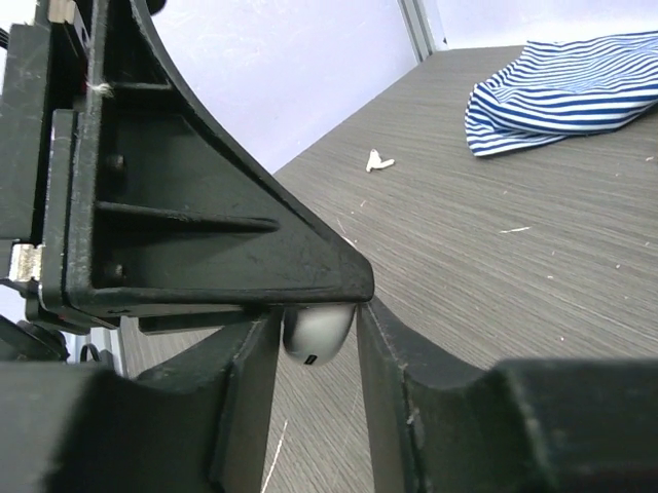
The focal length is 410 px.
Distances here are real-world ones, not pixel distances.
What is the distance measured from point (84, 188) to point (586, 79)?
49.5cm

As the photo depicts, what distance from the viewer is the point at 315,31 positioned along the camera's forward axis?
0.68m

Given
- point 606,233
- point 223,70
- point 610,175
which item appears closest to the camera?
point 606,233

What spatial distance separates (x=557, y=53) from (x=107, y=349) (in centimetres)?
66.9

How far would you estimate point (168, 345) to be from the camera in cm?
45.8

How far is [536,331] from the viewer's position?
27.1 centimetres

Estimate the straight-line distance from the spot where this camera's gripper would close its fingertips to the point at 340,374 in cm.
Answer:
18.8

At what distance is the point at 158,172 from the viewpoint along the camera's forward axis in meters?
0.11

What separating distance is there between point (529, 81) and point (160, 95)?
0.49 m

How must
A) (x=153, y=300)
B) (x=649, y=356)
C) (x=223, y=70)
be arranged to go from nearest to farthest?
(x=153, y=300) < (x=649, y=356) < (x=223, y=70)

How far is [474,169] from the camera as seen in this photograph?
1.414 ft

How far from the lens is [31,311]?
0.10 m

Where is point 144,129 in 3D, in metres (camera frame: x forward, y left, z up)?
(0.114, 0.051, 0.034)

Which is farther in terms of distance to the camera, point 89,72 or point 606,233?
point 606,233

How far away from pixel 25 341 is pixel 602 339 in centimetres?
43.5

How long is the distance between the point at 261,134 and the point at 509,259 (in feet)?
1.65

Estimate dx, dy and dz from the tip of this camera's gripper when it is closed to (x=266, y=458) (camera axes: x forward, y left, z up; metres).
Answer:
(0.146, 0.040, -0.135)

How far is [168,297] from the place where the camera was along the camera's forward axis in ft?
0.33

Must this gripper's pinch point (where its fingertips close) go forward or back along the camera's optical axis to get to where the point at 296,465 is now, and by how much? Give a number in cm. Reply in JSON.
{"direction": "forward", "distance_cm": 13.1}

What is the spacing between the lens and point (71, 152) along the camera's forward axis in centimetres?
9.5

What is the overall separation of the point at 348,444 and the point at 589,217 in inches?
10.05

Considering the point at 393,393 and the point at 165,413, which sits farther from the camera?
the point at 393,393

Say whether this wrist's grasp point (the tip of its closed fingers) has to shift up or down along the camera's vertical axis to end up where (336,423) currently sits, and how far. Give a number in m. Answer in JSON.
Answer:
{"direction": "down", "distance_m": 0.107}

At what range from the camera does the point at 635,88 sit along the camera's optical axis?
0.35 metres

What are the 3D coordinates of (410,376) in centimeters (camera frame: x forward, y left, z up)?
(7.0, -1.5, -2.2)

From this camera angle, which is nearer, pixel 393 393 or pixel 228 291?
pixel 393 393

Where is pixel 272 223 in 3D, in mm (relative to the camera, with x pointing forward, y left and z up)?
(118, 15, 8)
